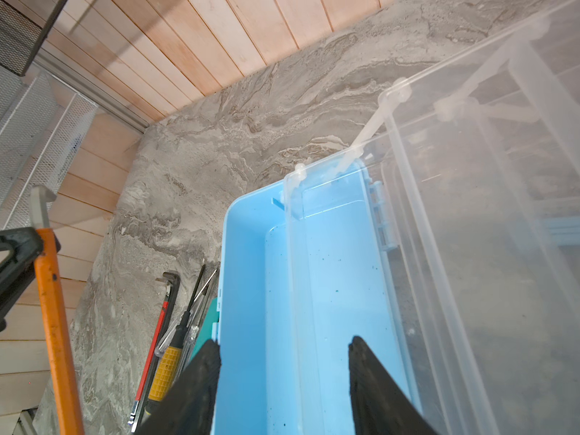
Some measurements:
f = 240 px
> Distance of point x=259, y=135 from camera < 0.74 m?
yes
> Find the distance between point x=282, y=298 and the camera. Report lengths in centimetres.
27 cm
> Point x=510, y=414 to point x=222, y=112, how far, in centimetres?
54 cm
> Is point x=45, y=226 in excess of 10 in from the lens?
no
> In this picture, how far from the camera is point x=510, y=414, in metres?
0.16 m
